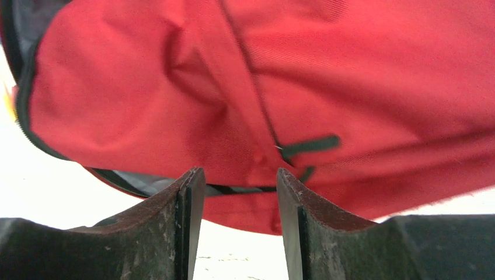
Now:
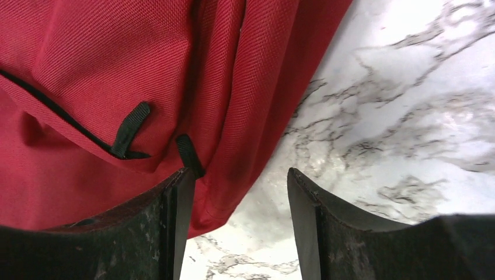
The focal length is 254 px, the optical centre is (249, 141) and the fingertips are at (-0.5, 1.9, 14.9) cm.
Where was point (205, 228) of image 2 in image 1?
[278, 232]
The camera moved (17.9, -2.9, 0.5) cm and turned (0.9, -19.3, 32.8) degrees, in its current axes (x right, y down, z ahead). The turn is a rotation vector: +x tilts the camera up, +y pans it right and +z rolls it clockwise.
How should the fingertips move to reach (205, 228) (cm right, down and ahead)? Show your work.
Same point in image 1: (278, 232)
Lens distortion: small
With the camera's turn undone = (278, 232) rotated by (-0.9, 19.3, -32.8) degrees = (423, 188)
Shift in x = 423 - 205 = 218 px
Pixels from centre = 423 - 249 = 174 px
Depth = (focal length * move right - pixels from centre * move ahead) / shift = (254 * 17.9 - 174 * 0.5) / 218 = (4546.6 - 87) / 218 = 4459.6 / 218 = 20.5 cm
Right of the camera = (x - centre x) * depth / focal length = (205 - 249) * 20.5 / 254 = -3.6 cm
Down from the camera = (y - centre y) * depth / focal length = (228 - 141) * 20.5 / 254 = 7.0 cm
Offset = (right, down, depth) - fingertips = (-3.6, 7.0, 20.5) - (-0.5, 1.9, 14.9) = (-3.1, 5.1, 5.6) cm
Between the fingers? no
